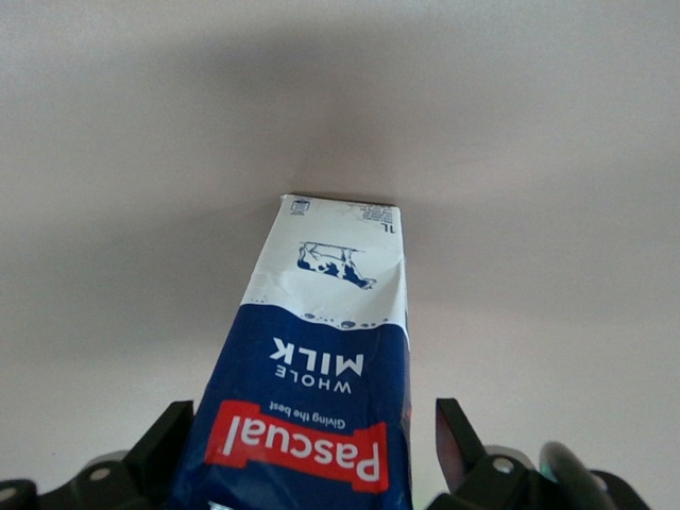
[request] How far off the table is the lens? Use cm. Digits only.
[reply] 23.8
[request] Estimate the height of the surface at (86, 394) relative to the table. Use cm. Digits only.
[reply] 0.0
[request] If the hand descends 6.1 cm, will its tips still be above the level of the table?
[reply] Yes
